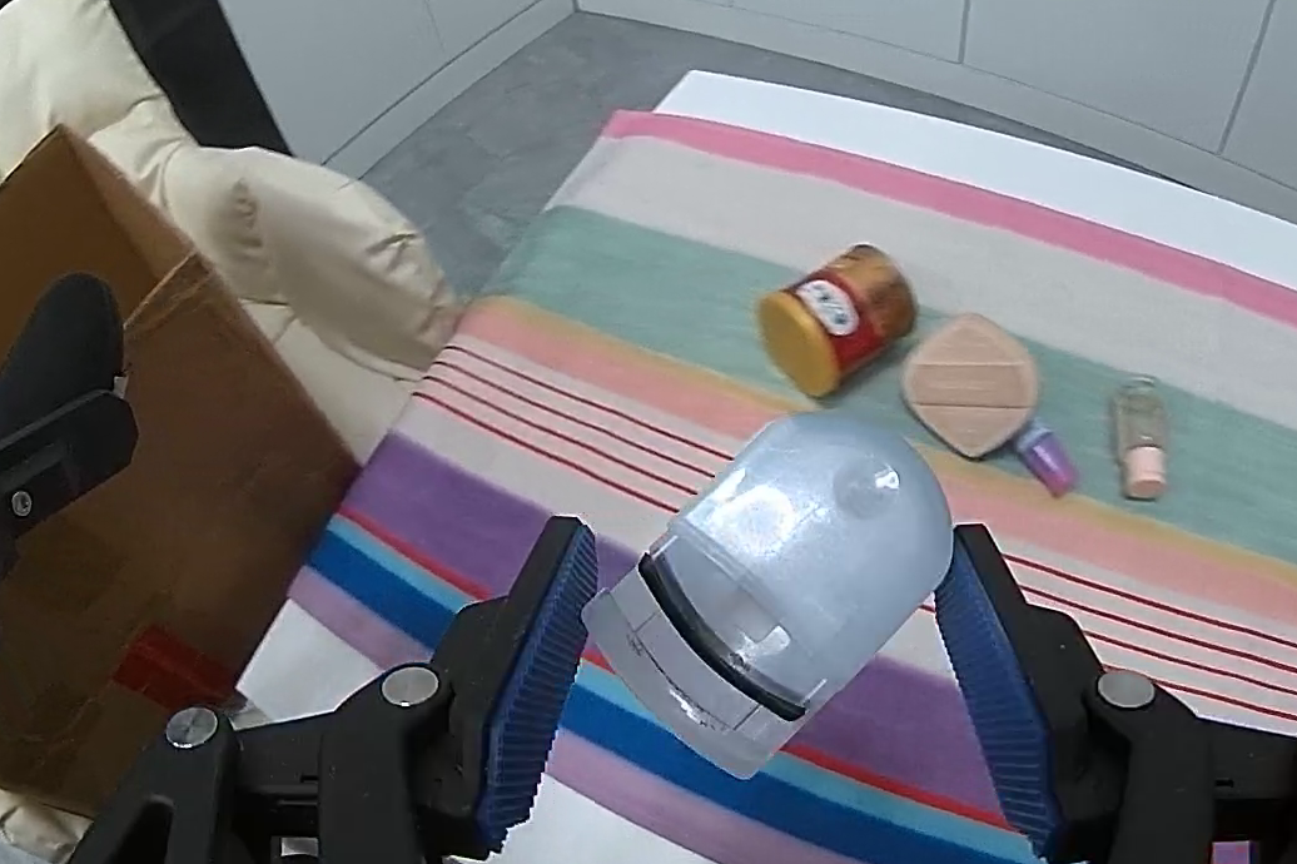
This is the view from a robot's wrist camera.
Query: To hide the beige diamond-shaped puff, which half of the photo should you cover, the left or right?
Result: Right.
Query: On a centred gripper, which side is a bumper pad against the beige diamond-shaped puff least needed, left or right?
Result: Left.
